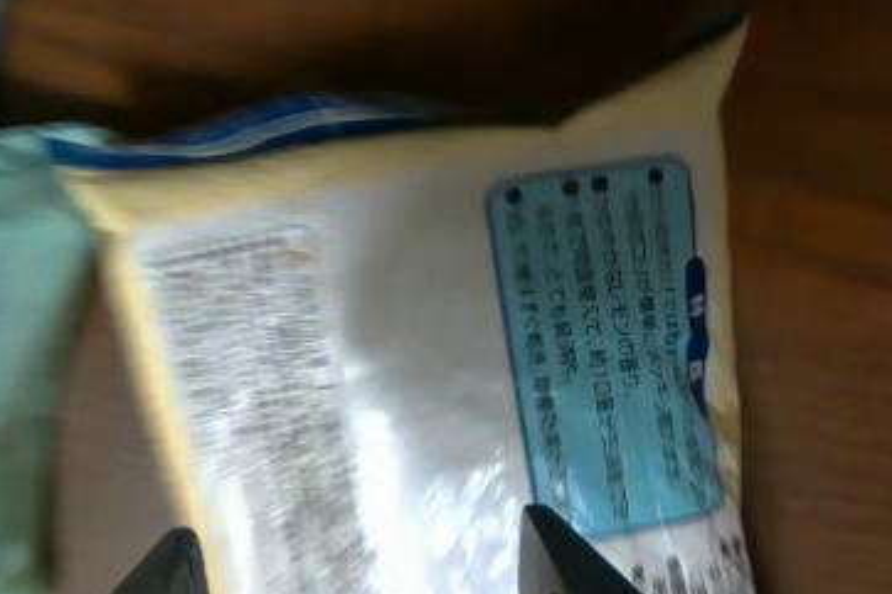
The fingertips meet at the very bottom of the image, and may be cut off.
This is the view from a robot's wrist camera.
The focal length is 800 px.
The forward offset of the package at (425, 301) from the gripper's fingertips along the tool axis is 5 cm.
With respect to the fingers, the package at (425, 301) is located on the right.
